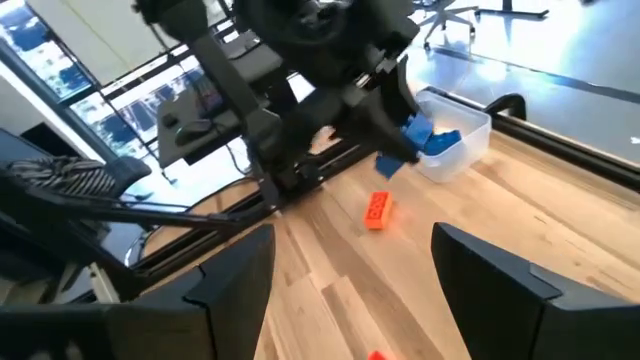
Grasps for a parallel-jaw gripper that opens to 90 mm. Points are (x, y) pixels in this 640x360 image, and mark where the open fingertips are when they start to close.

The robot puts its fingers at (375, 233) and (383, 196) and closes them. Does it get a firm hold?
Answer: Yes

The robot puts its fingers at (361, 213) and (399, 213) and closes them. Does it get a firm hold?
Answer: Yes

